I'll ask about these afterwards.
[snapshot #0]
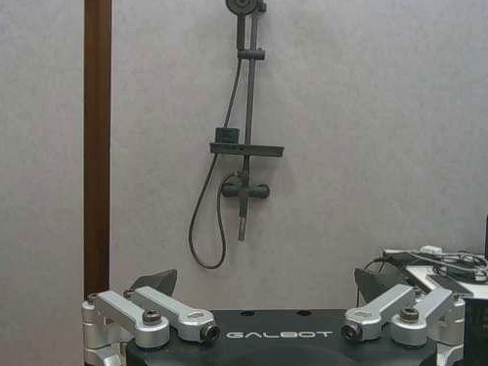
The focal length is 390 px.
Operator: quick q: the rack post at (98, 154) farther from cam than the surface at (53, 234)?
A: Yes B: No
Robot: B
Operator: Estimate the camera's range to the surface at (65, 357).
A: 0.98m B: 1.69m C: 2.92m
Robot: B
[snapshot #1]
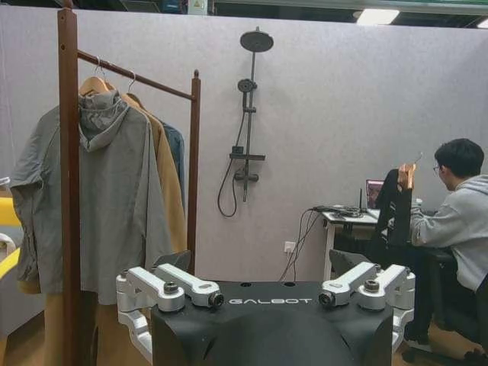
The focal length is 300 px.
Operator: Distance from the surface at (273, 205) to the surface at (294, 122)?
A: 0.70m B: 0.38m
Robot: A
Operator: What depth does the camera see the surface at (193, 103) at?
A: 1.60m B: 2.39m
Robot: A
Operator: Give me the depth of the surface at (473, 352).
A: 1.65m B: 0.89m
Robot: A
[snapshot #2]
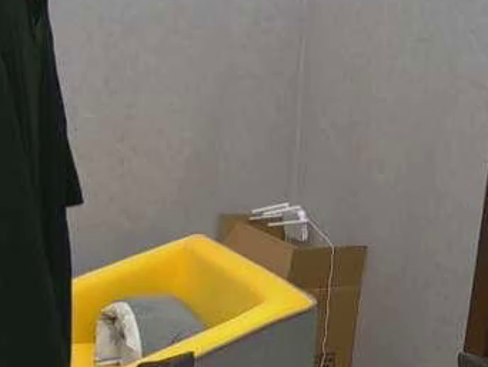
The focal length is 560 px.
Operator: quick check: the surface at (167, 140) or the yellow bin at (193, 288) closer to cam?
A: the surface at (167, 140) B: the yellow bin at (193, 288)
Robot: B
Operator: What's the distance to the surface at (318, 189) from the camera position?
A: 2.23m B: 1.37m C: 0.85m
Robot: A
